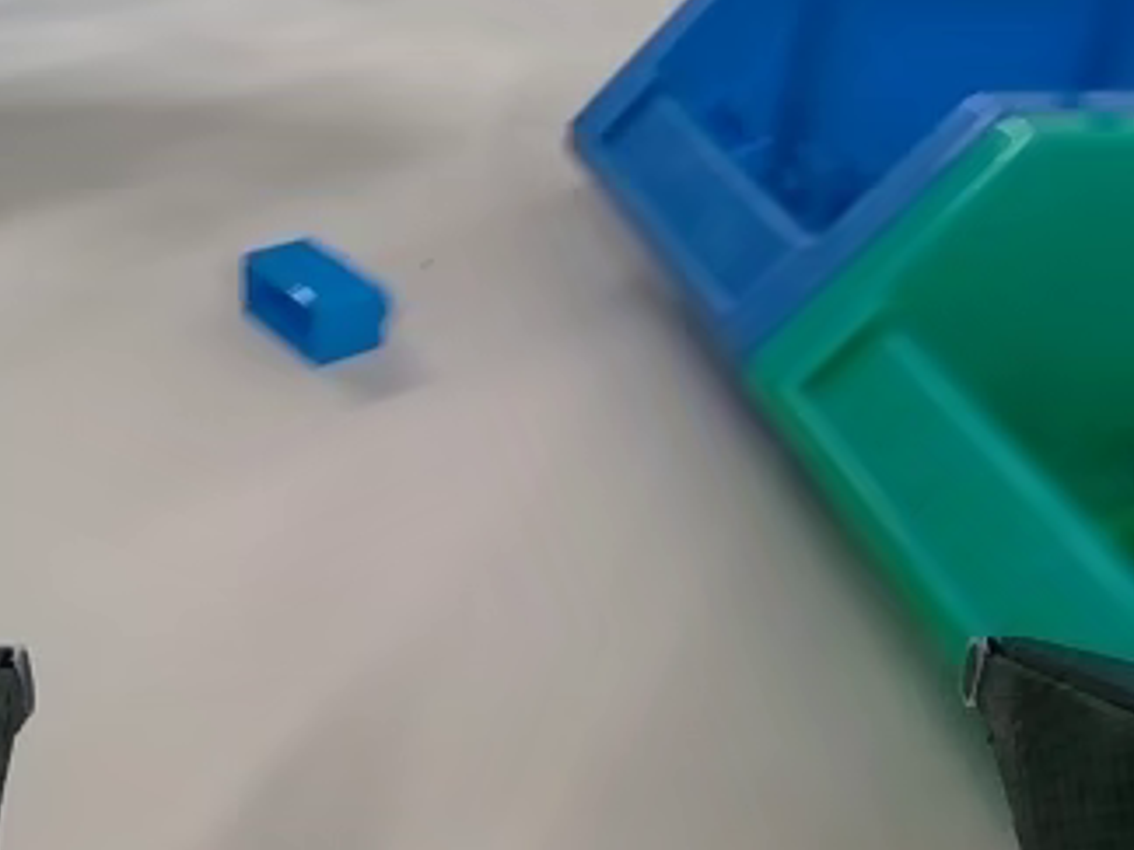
> Tell me if the blue block at pixel (309,299) would slide into a 1.9 inches opening without touching the sides.
Yes.
> Along its longest axis, how long is the blue block at pixel (309,299)? Give it in inches.
1.4
> Please report the distance between the lens and the blue block at pixel (309,299). Give it in inches.
12.0
